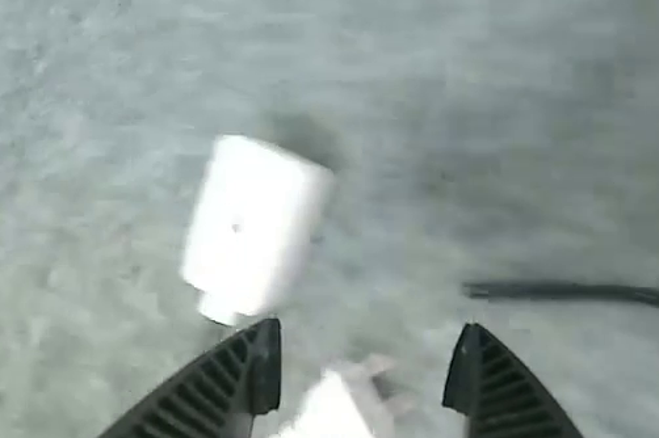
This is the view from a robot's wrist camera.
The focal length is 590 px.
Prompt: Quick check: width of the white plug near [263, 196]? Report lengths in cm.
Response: 3.6 centimetres

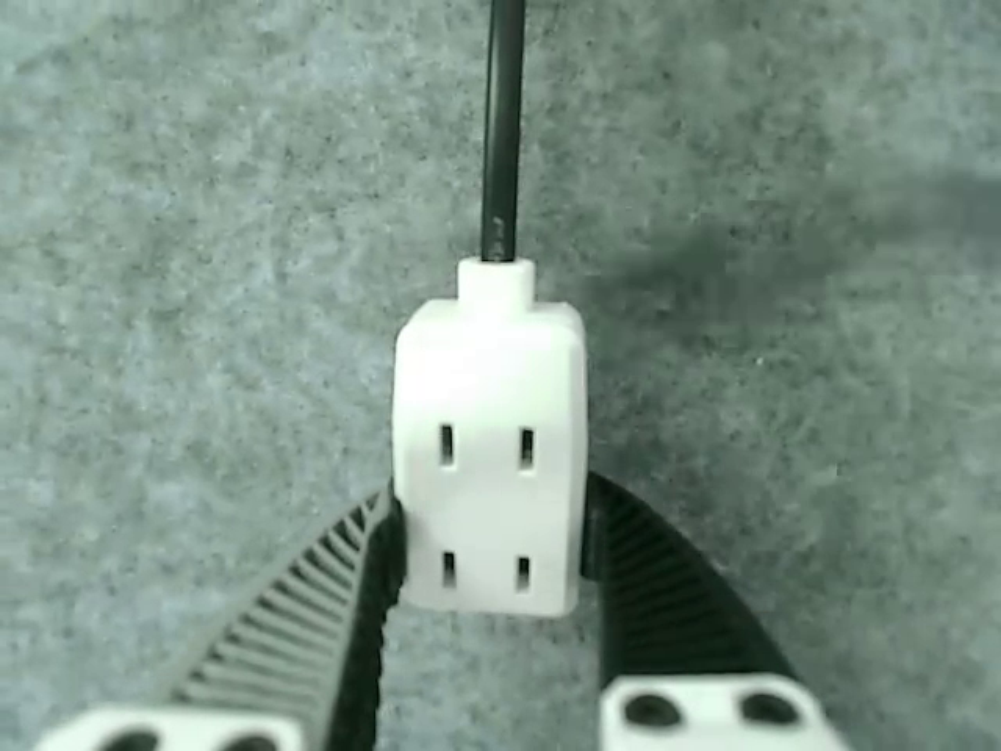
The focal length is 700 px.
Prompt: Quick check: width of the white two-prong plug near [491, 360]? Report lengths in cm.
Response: 3.0 centimetres

